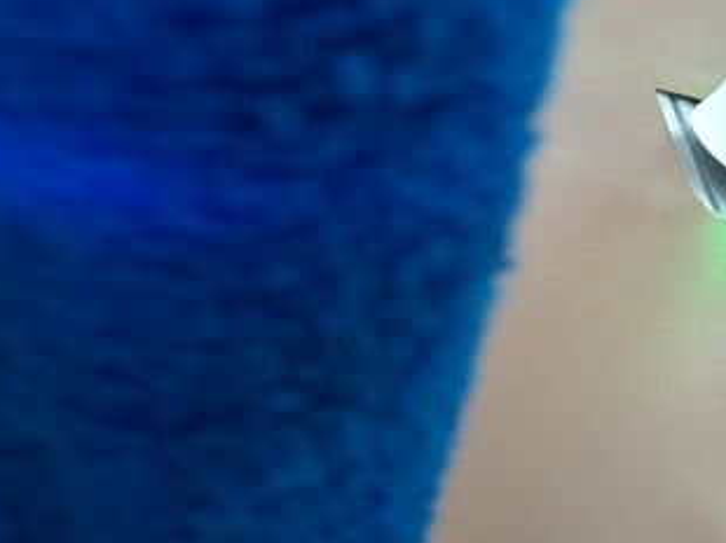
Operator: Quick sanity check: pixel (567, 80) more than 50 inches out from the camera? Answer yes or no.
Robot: No
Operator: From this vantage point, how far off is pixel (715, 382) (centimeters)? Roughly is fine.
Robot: Approx. 59 centimeters
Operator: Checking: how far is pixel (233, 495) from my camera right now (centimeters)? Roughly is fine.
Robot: Approx. 8 centimeters
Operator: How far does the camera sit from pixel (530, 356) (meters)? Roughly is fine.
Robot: Approx. 0.54 meters
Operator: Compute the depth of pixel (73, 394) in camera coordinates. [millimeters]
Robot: Approx. 72 millimeters
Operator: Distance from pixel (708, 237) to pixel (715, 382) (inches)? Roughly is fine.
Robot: Approx. 7 inches
